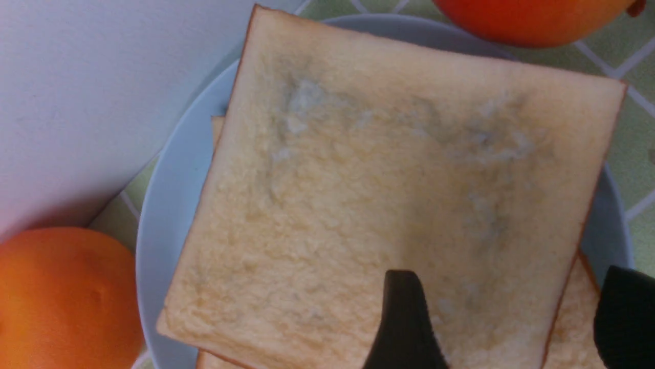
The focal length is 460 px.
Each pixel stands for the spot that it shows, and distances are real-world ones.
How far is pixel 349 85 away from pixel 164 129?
0.12 m

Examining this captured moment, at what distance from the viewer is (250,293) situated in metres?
0.15

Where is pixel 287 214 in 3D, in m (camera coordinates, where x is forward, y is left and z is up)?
(0.146, 0.014, -0.008)

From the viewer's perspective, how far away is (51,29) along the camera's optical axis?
0.510 ft

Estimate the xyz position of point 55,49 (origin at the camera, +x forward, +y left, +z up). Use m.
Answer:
(0.162, 0.097, 0.049)

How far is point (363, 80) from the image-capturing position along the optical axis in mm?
145

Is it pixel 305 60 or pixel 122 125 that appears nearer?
pixel 305 60

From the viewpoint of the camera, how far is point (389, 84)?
0.472 ft

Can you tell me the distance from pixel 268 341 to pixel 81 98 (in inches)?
4.86

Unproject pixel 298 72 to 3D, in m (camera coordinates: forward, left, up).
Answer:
(0.147, 0.010, 0.038)

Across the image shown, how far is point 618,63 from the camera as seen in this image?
178 millimetres

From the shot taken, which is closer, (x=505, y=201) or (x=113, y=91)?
(x=505, y=201)

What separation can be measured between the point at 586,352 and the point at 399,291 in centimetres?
6.6

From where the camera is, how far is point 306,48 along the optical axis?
0.483 feet

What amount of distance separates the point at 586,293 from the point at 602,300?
0.067 feet

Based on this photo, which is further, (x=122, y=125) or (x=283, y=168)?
(x=122, y=125)

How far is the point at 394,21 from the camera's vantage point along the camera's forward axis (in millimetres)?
174

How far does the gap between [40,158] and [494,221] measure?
182 mm

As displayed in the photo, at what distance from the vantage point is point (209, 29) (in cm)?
20.6

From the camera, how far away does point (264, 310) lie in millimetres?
145

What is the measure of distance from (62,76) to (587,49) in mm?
202
